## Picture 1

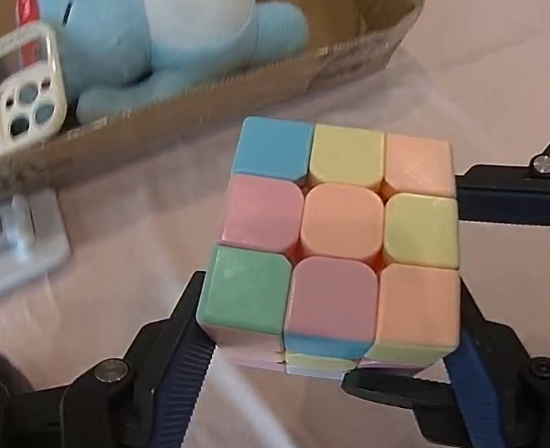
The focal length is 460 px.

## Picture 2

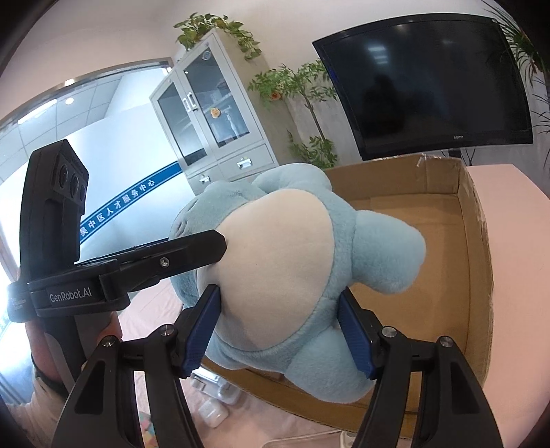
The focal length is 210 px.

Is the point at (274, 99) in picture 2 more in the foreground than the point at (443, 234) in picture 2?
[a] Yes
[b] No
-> [b] No
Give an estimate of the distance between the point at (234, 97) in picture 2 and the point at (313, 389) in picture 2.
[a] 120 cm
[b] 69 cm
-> [a] 120 cm
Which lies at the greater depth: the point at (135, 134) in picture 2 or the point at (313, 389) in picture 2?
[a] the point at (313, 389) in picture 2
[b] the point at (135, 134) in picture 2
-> [b] the point at (135, 134) in picture 2
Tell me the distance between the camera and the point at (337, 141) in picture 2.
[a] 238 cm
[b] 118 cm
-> [b] 118 cm
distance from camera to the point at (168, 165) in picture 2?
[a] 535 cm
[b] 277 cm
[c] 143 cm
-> [c] 143 cm
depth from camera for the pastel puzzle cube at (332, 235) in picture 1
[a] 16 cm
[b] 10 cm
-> [b] 10 cm
